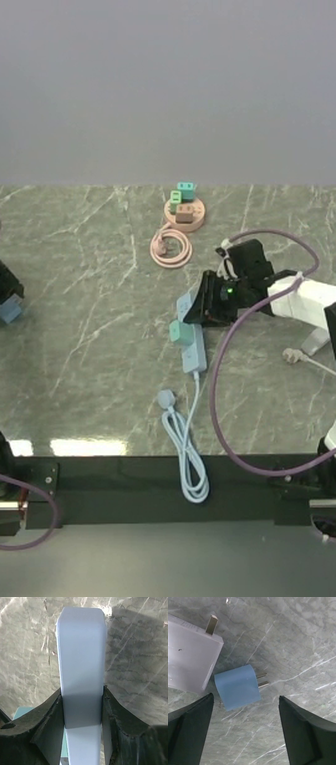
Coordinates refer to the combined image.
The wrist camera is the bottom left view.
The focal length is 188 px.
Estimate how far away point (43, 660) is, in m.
0.24
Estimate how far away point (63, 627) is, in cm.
9.7
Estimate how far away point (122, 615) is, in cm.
13.9
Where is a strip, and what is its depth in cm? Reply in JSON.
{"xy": [81, 650], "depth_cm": 10.3}
